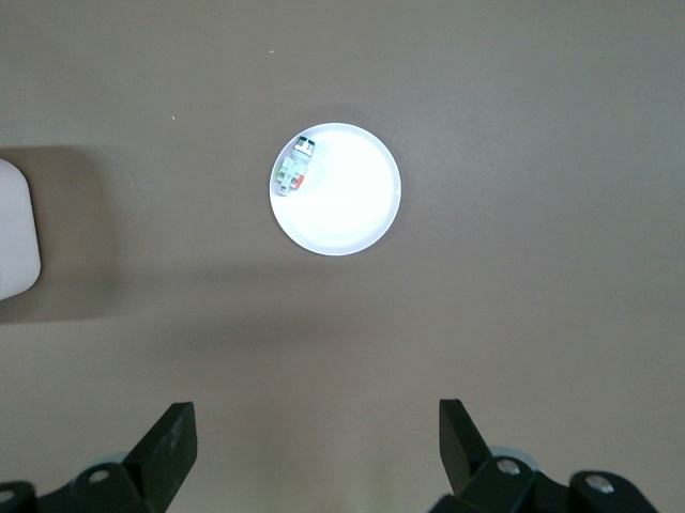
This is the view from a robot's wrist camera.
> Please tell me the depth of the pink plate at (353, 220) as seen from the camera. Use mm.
Depth: 599 millimeters.
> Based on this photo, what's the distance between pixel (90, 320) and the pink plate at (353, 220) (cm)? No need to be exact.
I get 43 centimeters.
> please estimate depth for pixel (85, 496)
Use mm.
Depth: 96 millimeters.
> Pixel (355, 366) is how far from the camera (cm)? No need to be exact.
Around 63 centimeters.
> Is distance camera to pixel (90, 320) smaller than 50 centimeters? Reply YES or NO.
NO
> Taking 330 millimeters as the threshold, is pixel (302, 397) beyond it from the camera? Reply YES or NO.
YES
